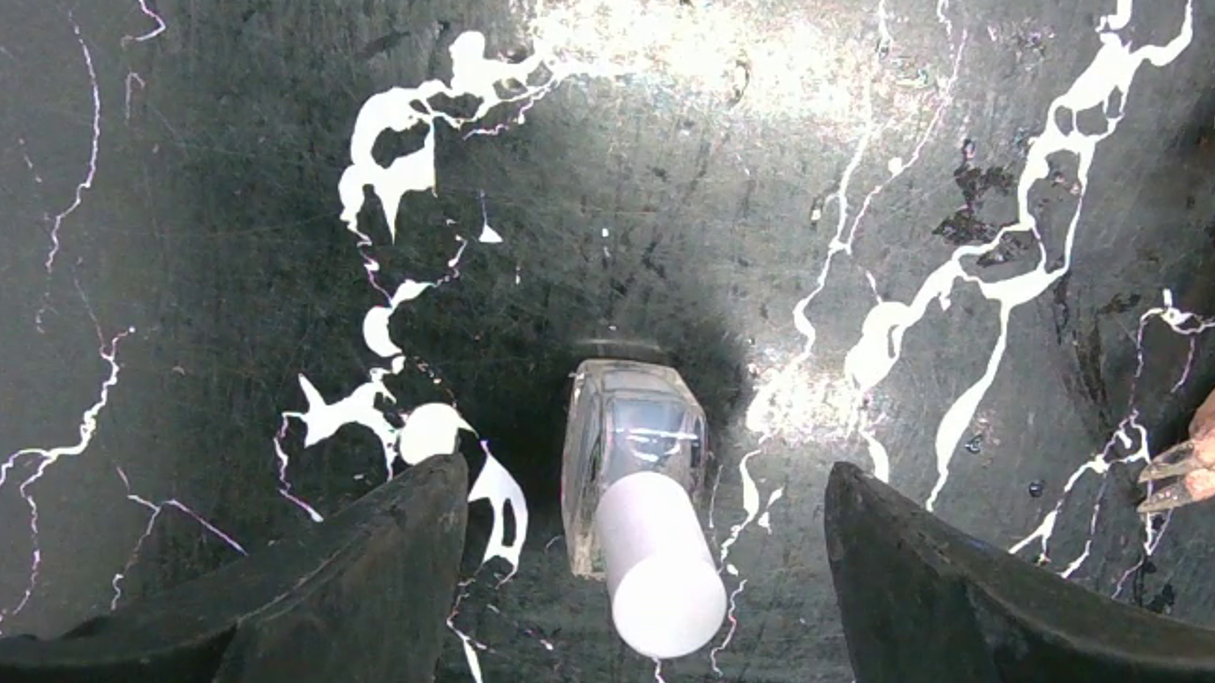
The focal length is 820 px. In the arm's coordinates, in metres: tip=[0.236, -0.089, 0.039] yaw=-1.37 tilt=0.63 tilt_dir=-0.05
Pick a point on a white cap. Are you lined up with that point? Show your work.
White cap: pixel (663, 571)
Spot straight below the gripper: (640, 479)
Offset right in the image ≈ -0.004 m
Offset up in the image ≈ 0.004 m
Image right, in the arm's axes = (cos(yaw), sin(yaw)) = (cos(-1.37), sin(-1.37)) = (0.199, -0.980)
Image up, in the arm's axes = (-sin(yaw), cos(yaw)) = (0.980, 0.199)
Move = offset right × image right + offset up × image up = -0.004 × (0.199, -0.980) + 0.004 × (0.980, 0.199) = (0.003, 0.005) m
New position = tip + move = (0.236, -0.089) + (0.003, 0.005) = (0.239, -0.084) m
Length of the move = √(0.003² + 0.005²) = 0.006 m
Lined up (within 0.02 m)? 0.006 < 0.02, so yes
